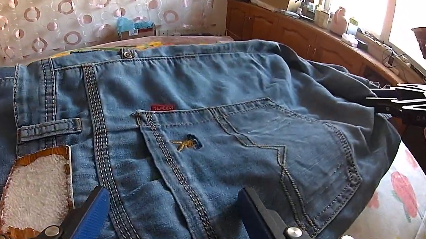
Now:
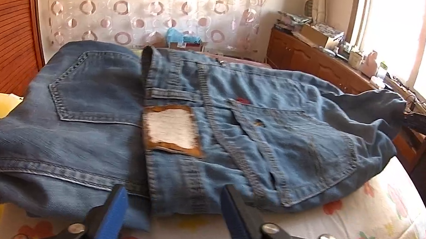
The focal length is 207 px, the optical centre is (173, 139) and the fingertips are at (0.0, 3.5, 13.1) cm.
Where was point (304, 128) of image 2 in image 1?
[270, 130]
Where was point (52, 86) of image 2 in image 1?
out of view
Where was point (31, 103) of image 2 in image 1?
out of view
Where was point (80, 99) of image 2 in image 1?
out of view
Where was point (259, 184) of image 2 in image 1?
out of view
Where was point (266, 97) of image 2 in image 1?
[205, 89]
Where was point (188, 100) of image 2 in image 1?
[69, 133]
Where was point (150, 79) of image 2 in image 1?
[17, 115]
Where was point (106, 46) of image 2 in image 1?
out of view
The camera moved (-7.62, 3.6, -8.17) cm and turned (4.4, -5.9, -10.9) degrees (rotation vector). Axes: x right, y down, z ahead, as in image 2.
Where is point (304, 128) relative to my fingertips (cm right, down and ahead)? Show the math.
In image 1: (270, 130)
Lens distortion: too large to triangulate
Depth ≈ 23.1 cm
Right of the camera ≈ 17.1 cm
Down from the camera ≈ -1.4 cm
Offset = (right, down, depth) - fingertips = (17.1, -1.4, 23.1) - (0.0, 3.5, 13.1) = (17.1, -4.9, 10.0) cm
Between the fingers? no
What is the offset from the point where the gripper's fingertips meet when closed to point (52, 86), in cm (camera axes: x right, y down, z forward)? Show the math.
In image 1: out of view, so can't triangulate
Depth ≈ 20.7 cm
Right of the camera ≈ -14.2 cm
Down from the camera ≈ -6.2 cm
Offset = (right, down, depth) - fingertips = (-14.2, -6.2, 20.7) - (0.0, 3.5, 13.1) = (-14.2, -9.7, 7.6) cm
Between the fingers? no
